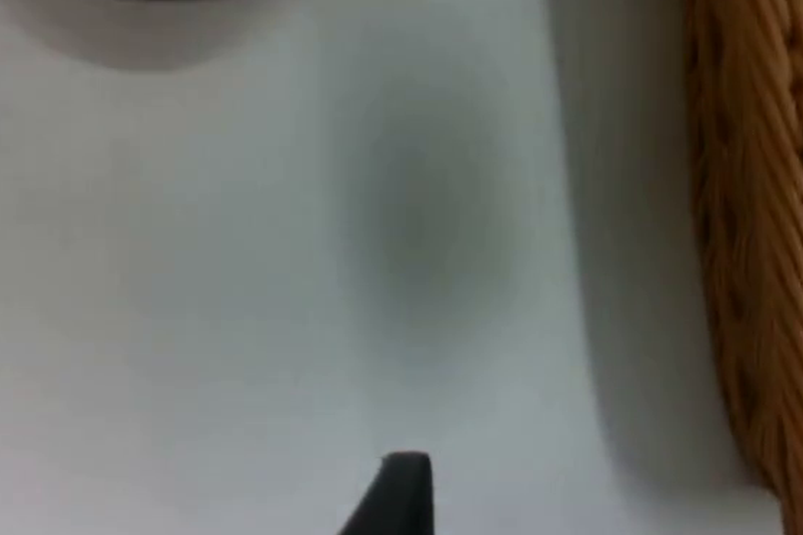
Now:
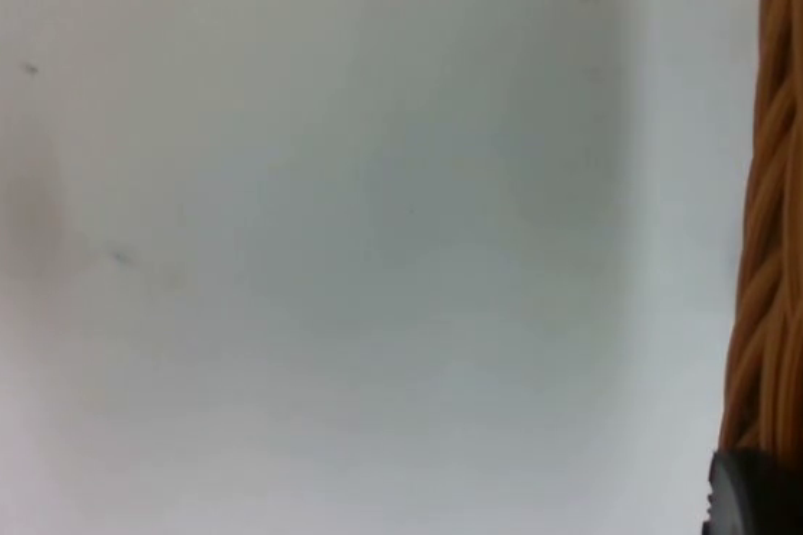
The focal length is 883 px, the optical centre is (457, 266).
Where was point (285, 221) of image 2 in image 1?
out of view
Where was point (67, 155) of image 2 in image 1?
out of view
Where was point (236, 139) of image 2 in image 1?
out of view
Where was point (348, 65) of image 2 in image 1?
out of view
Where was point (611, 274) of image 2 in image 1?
out of view
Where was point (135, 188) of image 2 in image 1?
out of view
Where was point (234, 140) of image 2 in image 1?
out of view
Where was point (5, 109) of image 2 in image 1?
out of view
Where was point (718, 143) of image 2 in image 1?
out of view
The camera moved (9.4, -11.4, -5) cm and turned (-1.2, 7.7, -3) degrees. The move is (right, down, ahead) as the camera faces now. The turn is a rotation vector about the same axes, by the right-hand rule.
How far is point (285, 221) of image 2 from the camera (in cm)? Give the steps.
In image 1: out of view, so can't triangulate
Depth by eye ≈ 29.3 cm
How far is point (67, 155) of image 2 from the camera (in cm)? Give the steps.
In image 1: out of view, so can't triangulate
Depth by eye ≈ 26.3 cm
